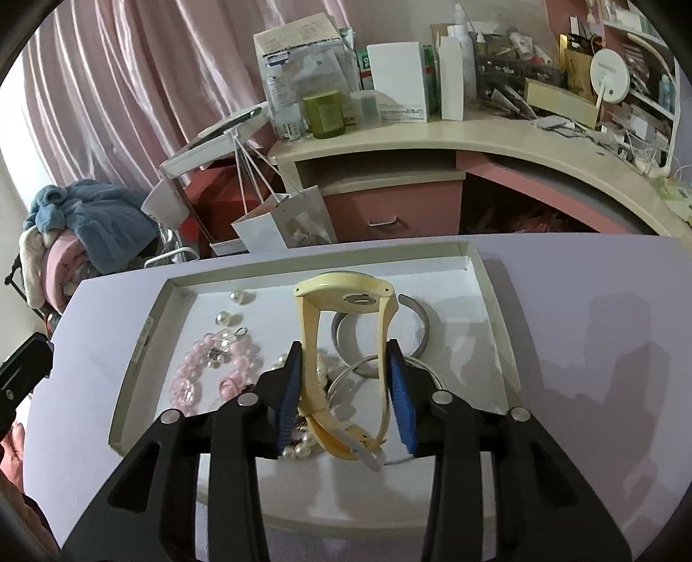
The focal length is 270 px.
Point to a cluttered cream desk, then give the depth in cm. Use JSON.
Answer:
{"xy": [433, 134], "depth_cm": 43.8}

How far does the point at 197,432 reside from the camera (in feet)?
0.209

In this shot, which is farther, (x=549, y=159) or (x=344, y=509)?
(x=549, y=159)

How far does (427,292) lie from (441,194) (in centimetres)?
42.9

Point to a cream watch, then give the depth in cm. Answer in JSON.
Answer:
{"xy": [344, 298], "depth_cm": 12.2}

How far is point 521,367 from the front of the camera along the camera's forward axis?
142 mm

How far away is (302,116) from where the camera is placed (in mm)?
476

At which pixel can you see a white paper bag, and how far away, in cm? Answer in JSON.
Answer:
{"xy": [281, 225], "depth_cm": 50.1}

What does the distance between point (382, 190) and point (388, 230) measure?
11.2cm

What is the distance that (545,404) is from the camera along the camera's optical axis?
12.1cm

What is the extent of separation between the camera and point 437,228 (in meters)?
0.618

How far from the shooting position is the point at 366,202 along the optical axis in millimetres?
569

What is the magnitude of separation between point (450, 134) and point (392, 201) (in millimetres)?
200

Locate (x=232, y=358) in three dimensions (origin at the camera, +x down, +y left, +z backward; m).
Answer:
(0.062, 0.090, -0.193)

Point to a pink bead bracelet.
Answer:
(199,365)

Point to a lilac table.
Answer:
[584, 346]

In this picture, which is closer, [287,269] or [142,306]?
[287,269]

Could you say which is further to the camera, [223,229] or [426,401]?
[223,229]

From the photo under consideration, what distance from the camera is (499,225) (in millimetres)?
747

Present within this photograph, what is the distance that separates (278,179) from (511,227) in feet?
2.281

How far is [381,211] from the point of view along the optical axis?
23.07 inches

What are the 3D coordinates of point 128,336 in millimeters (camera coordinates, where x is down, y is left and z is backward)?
(67, 262, -238)

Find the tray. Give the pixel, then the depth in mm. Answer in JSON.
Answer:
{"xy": [143, 342], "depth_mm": 196}
